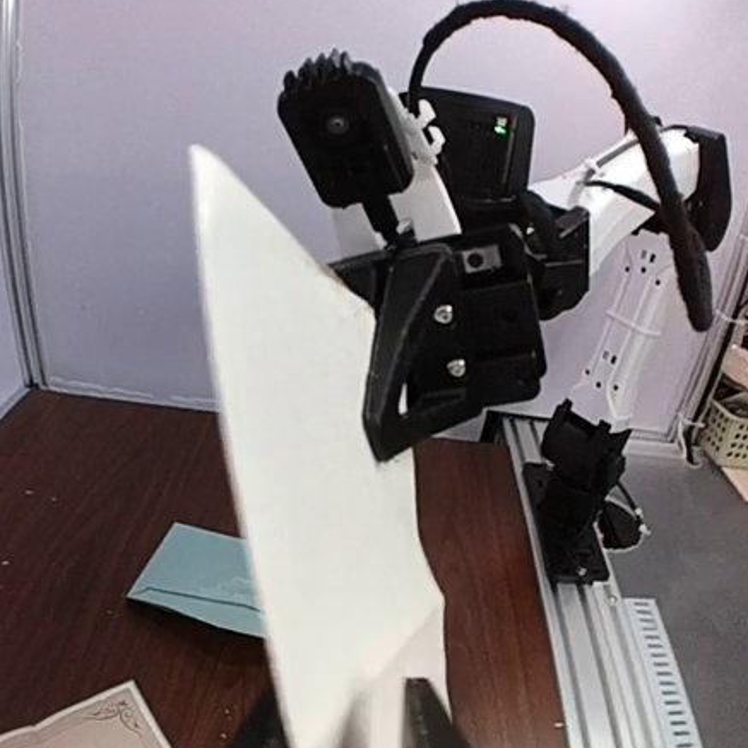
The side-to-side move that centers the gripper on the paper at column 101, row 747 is 18.6 cm left.
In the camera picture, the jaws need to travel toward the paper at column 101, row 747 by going down.
